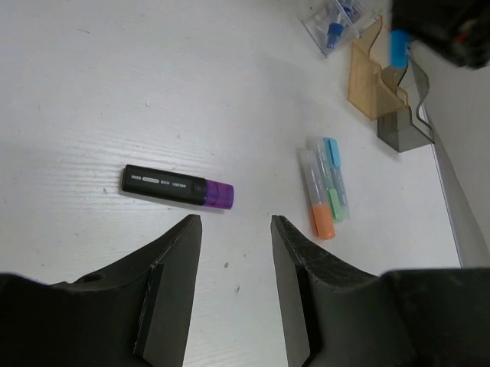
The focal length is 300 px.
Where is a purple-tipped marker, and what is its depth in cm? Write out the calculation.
Location: (158, 183)
Opposite edges: (122, 177), (233, 197)
Apparent span = sqrt((233 - 122)^2 + (197 - 177)^2) = 113 px
Actual span: about 10.5 cm
Distance = focal length * actual span / apparent span = 300 * 10.5 / 113 = 27.9 cm
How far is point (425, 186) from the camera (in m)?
0.604
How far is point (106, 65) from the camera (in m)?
0.272
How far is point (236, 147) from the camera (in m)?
0.338
